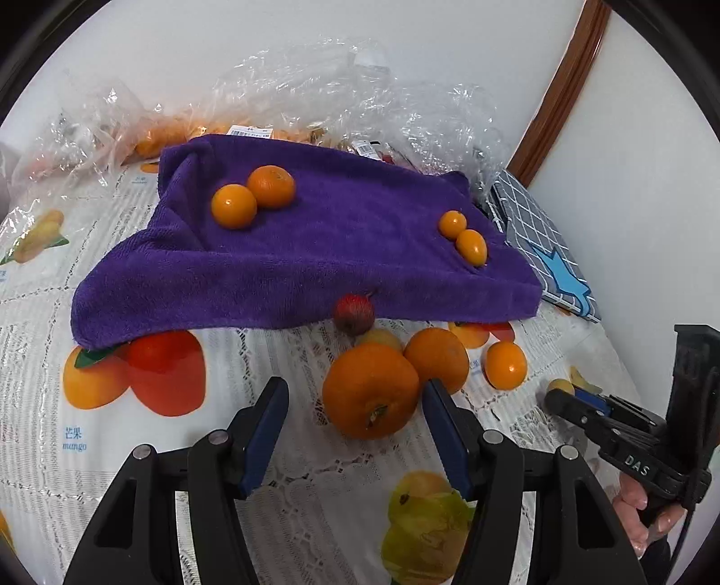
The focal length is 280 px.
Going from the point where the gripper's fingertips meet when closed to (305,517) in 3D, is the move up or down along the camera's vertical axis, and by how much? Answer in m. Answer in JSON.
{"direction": "down", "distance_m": 0.050}

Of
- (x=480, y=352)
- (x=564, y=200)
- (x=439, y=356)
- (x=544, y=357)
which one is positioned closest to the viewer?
(x=439, y=356)

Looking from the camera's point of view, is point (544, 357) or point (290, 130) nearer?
point (544, 357)

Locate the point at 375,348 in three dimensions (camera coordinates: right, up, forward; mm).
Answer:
(8, -15, 116)

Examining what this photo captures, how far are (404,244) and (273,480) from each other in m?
0.214

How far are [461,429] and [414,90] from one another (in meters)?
0.431

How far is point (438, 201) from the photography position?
34.1 cm

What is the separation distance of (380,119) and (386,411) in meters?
0.395

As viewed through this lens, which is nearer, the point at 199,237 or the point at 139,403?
the point at 139,403

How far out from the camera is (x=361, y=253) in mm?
213

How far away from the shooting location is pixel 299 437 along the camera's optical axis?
0.372ft

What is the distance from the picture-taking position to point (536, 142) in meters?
0.497

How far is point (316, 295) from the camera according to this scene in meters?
0.145

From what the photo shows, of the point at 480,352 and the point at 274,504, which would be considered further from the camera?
the point at 480,352

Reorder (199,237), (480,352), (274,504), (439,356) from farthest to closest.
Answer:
1. (480,352)
2. (199,237)
3. (439,356)
4. (274,504)

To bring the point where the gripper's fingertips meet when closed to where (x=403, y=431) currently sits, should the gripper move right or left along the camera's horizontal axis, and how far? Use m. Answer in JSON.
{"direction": "right", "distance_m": 0.025}

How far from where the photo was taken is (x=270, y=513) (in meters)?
0.086

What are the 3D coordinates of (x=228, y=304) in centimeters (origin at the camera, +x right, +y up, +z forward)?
(-6.4, 0.4, 12.8)

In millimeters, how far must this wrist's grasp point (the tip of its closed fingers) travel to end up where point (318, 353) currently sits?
29

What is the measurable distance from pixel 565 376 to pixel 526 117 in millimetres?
653

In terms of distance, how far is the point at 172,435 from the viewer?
90 mm

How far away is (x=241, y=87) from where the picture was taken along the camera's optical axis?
0.829 ft

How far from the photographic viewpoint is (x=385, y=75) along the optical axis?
1.019 feet

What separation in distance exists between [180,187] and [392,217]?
0.202 m

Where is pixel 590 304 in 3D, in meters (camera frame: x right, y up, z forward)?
(0.386, 0.013, 0.335)

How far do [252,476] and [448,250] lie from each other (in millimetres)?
262

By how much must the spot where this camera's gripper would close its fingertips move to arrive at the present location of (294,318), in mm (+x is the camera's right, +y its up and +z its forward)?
(-33, 31, 17)
